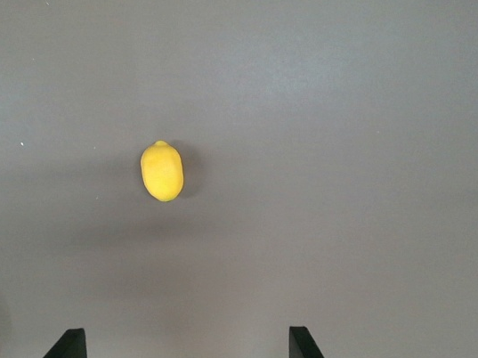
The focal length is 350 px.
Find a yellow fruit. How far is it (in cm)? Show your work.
Pixel: (161, 166)
Edge pixels: (157, 142), (167, 201)
Span in the image = √((167 − 157)² + (201 − 142)²) = 60 px
Physical span ≈ 8.9 cm
Depth = focal length × physical span / span in the image = 350 × 8.9 / 60 = 51.9 cm
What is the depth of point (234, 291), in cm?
60.8
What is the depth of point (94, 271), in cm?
60.6
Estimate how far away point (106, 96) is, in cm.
52.6
